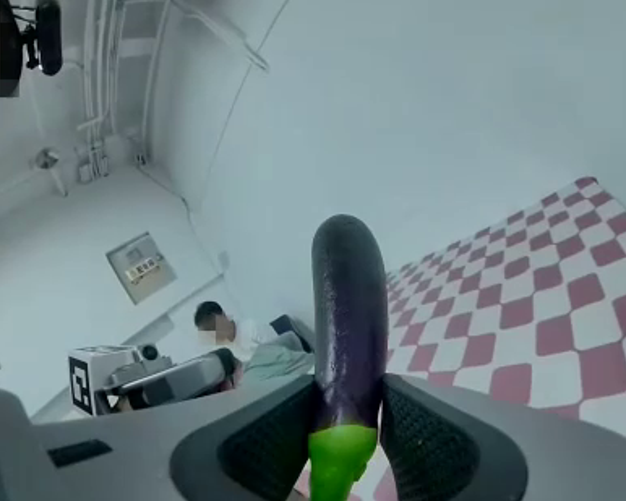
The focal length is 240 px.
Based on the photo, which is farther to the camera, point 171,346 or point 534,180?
point 171,346

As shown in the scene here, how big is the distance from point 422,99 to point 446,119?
0.493 ft

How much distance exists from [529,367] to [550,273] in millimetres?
270

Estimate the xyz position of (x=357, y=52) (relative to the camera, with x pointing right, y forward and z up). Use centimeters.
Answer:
(20.1, 106.8, 103.9)

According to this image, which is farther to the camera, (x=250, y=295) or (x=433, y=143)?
(x=250, y=295)

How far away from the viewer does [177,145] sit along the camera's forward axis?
2.46m

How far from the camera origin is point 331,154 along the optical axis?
1.45 meters

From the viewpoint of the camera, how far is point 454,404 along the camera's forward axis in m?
0.06

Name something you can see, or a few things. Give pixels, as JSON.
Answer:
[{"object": "dark purple eggplant", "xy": [351, 312]}]

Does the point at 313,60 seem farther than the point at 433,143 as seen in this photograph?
Yes

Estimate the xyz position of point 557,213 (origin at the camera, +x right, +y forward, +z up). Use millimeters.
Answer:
(817, 584, 134)

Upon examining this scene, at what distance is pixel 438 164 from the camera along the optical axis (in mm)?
1035

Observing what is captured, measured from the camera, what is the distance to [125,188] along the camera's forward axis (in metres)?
2.46

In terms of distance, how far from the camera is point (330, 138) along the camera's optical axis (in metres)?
1.41

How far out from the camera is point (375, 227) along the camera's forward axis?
145.7 centimetres

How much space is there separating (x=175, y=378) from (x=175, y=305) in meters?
2.64

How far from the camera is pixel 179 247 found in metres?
2.59

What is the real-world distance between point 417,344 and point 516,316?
251mm
